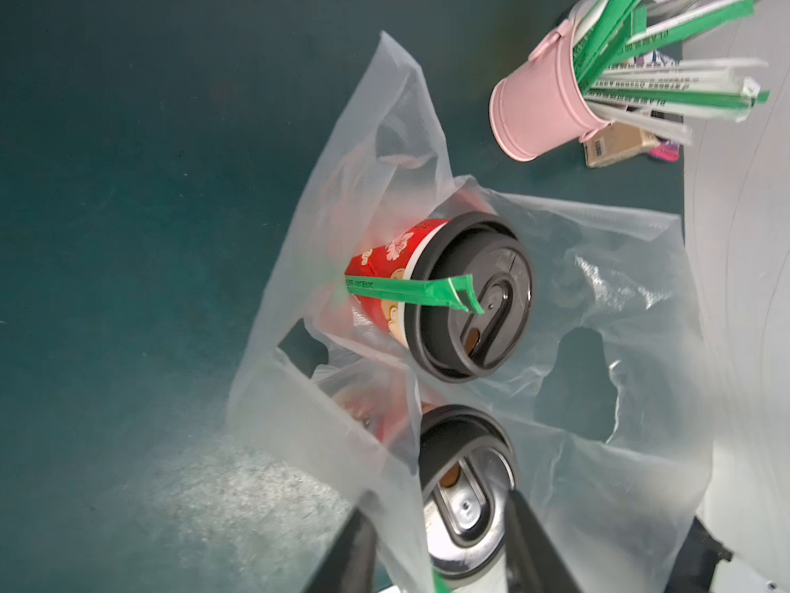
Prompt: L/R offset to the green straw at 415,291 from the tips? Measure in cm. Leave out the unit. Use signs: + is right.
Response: -1.2

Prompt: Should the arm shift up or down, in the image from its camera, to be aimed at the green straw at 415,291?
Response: up

